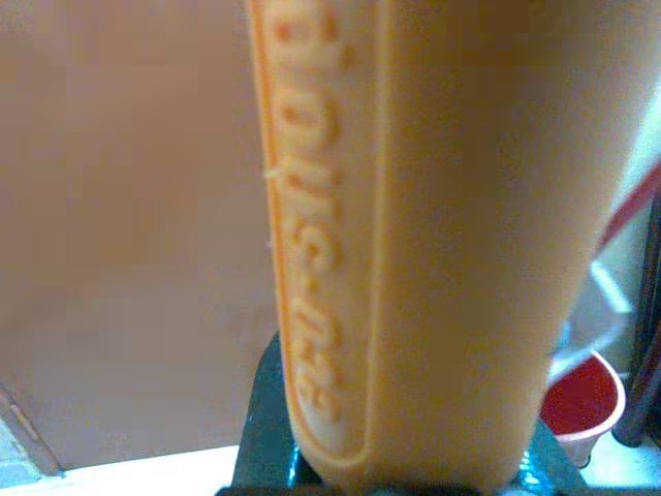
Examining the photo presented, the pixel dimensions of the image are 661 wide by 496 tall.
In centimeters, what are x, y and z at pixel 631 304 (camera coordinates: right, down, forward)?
(59.8, 11.4, 84.4)

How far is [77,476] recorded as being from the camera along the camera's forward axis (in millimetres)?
931

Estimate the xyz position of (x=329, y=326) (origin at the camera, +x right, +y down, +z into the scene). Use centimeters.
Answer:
(-0.1, 1.1, 6.1)

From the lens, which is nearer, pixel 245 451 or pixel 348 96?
pixel 348 96

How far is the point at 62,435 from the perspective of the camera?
88.8cm

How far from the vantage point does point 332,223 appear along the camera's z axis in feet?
0.178

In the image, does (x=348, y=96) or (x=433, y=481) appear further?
(x=433, y=481)

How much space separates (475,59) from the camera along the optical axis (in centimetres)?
4.2

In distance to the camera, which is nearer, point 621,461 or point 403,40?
point 403,40

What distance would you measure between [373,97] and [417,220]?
1.5cm

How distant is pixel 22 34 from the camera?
1.711ft

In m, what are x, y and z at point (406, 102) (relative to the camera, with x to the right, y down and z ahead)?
(0.008, -0.015, 0.044)

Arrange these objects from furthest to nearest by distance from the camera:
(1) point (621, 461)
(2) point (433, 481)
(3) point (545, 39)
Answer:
(1) point (621, 461) > (2) point (433, 481) > (3) point (545, 39)

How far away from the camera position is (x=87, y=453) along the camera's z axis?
0.922 m

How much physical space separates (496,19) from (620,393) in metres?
0.841

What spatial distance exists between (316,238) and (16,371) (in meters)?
0.980

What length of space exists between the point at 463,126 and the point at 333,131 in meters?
0.015

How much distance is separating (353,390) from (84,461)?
1134mm

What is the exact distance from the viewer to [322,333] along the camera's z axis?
6.2cm

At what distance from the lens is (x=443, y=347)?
5.6cm

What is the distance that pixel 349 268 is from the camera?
0.182 feet

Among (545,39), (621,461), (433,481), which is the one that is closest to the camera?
(545,39)

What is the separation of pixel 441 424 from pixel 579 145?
0.042m
